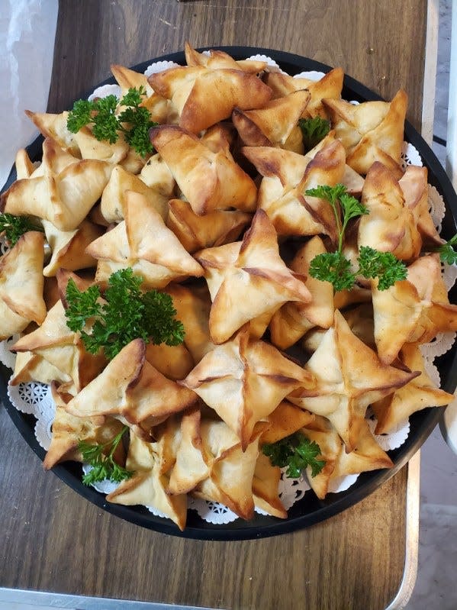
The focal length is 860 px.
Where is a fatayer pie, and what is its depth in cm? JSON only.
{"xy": [346, 381], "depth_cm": 68.8}
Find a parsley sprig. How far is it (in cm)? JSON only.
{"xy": [122, 314], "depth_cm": 67.2}
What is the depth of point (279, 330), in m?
0.713
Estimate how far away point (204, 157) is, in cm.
69.3
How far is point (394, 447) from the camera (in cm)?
74.0
